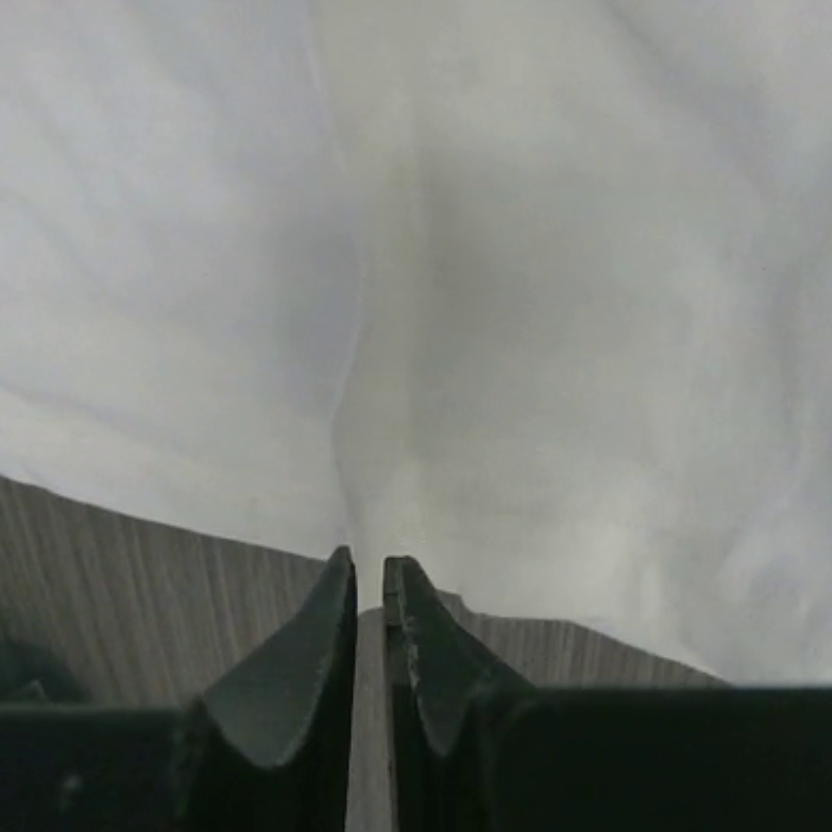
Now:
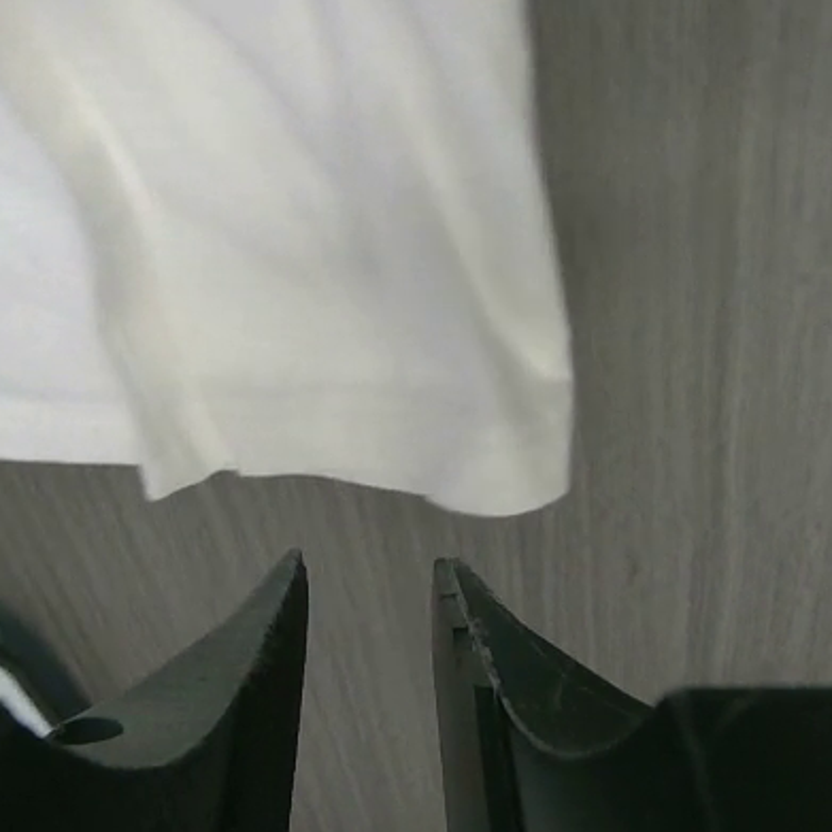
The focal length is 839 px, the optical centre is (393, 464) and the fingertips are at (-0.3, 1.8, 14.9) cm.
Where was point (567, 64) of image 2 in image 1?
out of view
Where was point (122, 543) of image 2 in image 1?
[231, 625]
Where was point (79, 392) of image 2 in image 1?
[240, 457]
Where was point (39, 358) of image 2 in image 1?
[200, 405]
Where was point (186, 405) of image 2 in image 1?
[396, 502]
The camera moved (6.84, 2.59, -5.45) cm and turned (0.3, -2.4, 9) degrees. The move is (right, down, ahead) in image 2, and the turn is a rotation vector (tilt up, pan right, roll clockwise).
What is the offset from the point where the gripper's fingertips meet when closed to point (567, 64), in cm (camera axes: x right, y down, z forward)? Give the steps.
Match in image 1: out of view, so can't triangulate
Depth ≈ 16.0 cm
Right of the camera = (x − centre x) × depth / focal length = (567 − 393) × 16.0 / 839 = 3.3 cm
Down from the camera = (y − centre y) × depth / focal length = (64 − 464) × 16.0 / 839 = -7.6 cm
From the fingertips = (right, down, depth) − fingertips = (3.3, -7.6, 16.0) − (-0.3, 1.8, 14.9) = (3.6, -9.4, 1.1) cm
Between the fingers? no
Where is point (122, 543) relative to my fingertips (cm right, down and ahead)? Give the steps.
Match in image 1: (231, 625)
Lens distortion: small
With the camera's turn undone = (231, 625) rotated by (-0.3, 2.4, -9) degrees = (294, 649)
Parallax in x = 294 − 122 = 172 px
Pixels from centre = 294 − 393 = -99 px
Depth = (focal length × move right − pixels from centre × move ahead) / parallax = (839 × 6.84 − (-99) × (-5.45)) / 172 = (5738.76 − 539.55) / 172 = 5199.21 / 172 = 30.2 cm
Right of the camera = (x − centre x) × depth / focal length = (122 − 393) × 30.2 / 839 = -9.8 cm
Down from the camera = (y − centre y) × depth / focal length = (543 − 464) × 30.2 / 839 = 2.8 cm
From the fingertips = (right, down, depth) − fingertips = (-9.8, 2.8, 30.2) − (-0.3, 1.8, 14.9) = (-9.5, 1.0, 15.3) cm
Between the fingers? no
